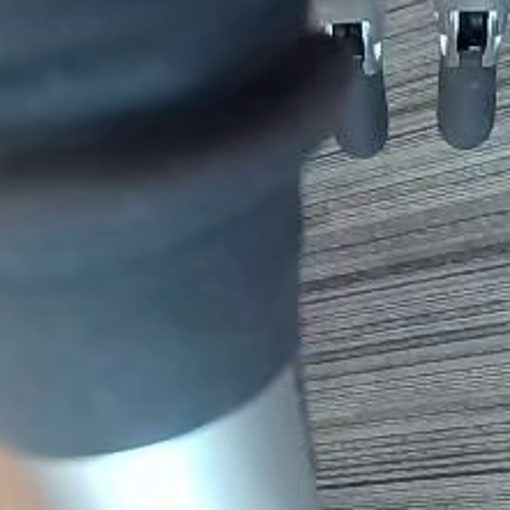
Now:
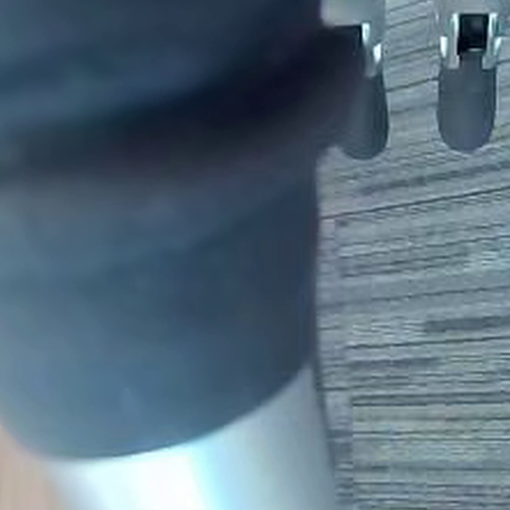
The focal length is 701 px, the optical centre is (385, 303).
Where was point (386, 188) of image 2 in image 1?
hidden
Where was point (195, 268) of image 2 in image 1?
on the gripper
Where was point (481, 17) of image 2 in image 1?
on the gripper
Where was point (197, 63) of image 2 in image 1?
on the gripper
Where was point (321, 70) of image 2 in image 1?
on the gripper
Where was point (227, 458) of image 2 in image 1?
on the gripper
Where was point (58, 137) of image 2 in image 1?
on the gripper
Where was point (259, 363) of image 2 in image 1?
on the gripper
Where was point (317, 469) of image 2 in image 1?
on the gripper
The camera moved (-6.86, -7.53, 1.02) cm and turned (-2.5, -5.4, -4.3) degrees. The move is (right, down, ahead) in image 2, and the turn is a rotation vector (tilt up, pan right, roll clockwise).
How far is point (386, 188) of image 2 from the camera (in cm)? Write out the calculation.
Same point in image 1: hidden, so can't triangulate
Depth ≈ 72.7 cm
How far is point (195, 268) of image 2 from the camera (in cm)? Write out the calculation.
Same point in image 1: it moves with the camera, so can't triangulate
Depth ≈ 6.0 cm
